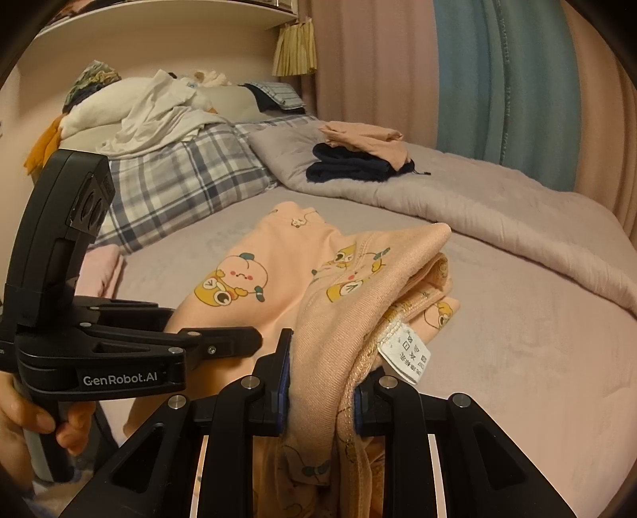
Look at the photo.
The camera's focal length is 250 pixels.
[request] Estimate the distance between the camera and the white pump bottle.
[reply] Can't see any white pump bottle
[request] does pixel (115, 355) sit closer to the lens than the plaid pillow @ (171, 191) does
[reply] Yes
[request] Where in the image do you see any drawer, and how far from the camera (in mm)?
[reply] Not in view
